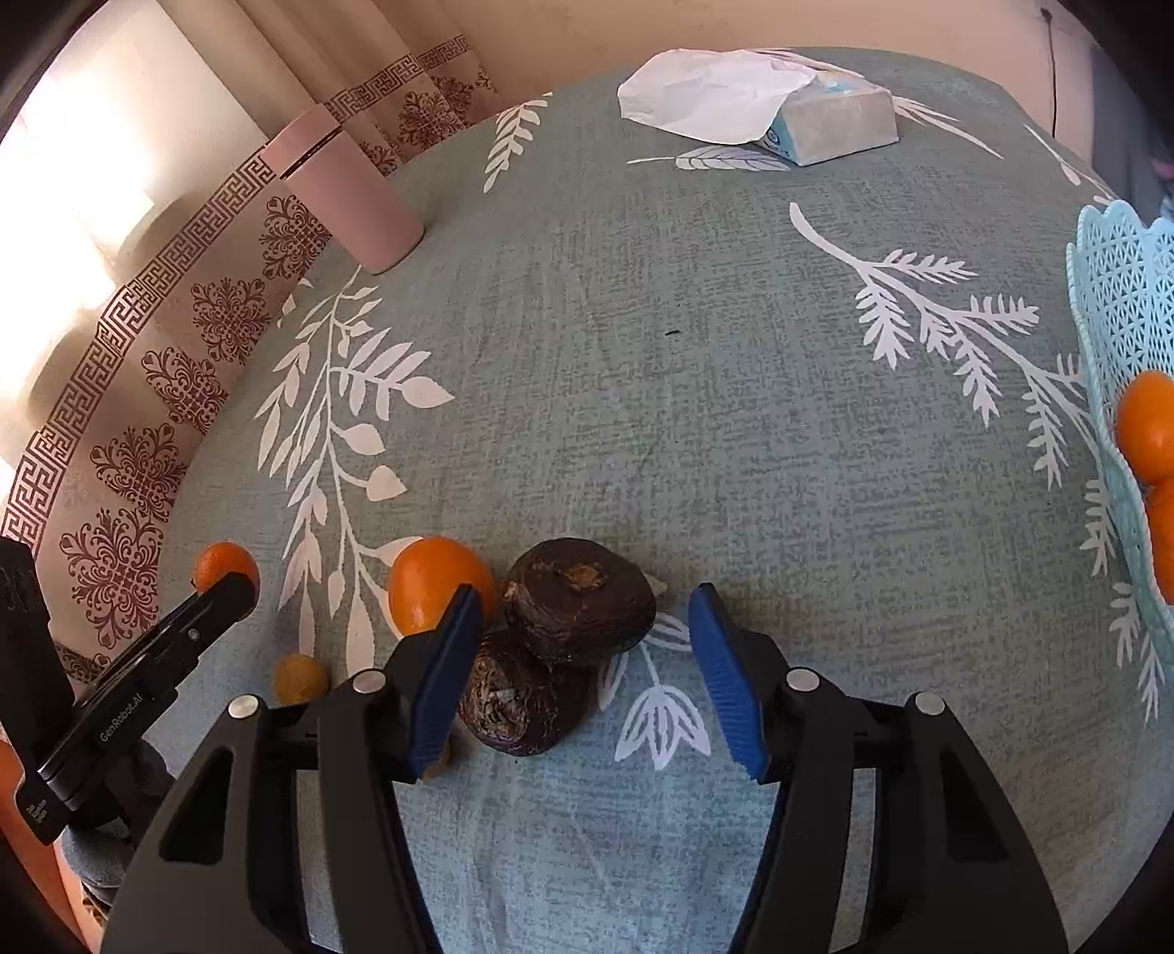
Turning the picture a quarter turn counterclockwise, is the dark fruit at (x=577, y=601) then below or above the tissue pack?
below
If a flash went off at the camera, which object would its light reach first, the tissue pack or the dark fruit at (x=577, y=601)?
the dark fruit
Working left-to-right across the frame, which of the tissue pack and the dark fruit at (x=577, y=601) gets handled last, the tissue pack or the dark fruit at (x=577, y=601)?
the tissue pack
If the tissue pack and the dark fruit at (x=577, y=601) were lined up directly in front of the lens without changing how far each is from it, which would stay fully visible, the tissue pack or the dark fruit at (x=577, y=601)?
the dark fruit
